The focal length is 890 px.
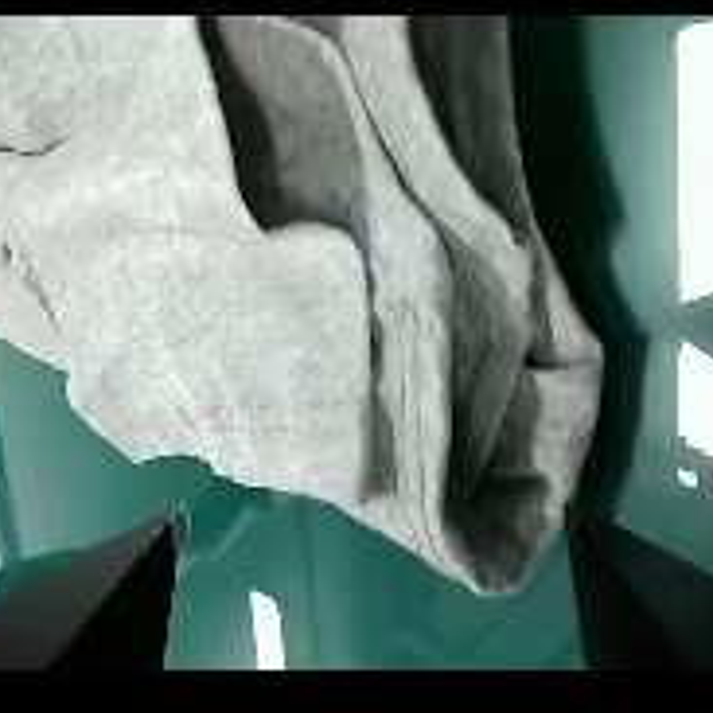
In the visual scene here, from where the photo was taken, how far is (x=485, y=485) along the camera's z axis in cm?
21.7

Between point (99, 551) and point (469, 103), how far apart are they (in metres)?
0.124

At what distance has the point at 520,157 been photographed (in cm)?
20.0

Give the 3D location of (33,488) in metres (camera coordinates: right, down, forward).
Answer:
(-0.154, 0.063, 0.419)

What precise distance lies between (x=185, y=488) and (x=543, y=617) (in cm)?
15.4

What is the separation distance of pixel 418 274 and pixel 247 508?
0.483 feet

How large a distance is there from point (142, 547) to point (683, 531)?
0.131 m

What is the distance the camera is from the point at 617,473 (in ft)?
0.718

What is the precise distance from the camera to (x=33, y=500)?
1.388 ft

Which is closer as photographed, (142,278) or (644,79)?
(644,79)

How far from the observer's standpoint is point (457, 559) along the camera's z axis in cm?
20.7

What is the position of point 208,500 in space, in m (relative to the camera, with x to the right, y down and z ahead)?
(-0.056, 0.055, 0.336)

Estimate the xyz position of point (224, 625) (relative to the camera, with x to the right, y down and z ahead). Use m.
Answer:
(-0.053, 0.108, 0.353)

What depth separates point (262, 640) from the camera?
13.32 inches

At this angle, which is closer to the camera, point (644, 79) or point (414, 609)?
point (644, 79)

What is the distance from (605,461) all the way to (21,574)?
0.345 meters

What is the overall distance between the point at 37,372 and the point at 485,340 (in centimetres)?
23.9

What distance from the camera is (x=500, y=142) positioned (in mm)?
200

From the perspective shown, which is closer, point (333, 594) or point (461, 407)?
point (461, 407)

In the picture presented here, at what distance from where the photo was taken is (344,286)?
0.223m

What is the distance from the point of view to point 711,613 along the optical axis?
0.385 ft
